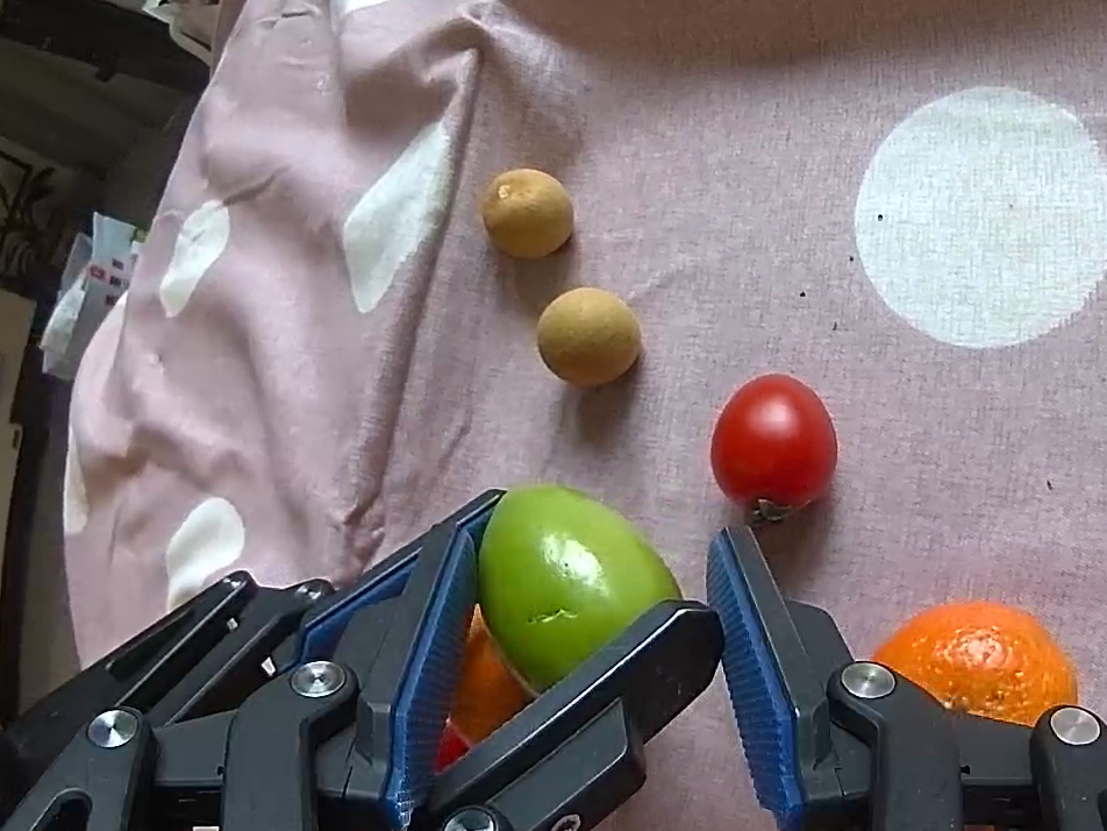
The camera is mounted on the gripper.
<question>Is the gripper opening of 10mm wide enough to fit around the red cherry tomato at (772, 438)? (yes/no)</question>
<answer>No</answer>
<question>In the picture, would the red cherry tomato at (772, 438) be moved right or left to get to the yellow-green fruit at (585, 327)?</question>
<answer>left</answer>
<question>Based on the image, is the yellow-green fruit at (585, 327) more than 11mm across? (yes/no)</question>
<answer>Yes</answer>
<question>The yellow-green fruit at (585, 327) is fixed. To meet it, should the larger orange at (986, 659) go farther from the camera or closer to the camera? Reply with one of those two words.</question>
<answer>farther</answer>
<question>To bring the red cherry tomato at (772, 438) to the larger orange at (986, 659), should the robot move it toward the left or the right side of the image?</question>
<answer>right</answer>
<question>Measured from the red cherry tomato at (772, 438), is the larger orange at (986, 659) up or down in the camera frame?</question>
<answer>down</answer>
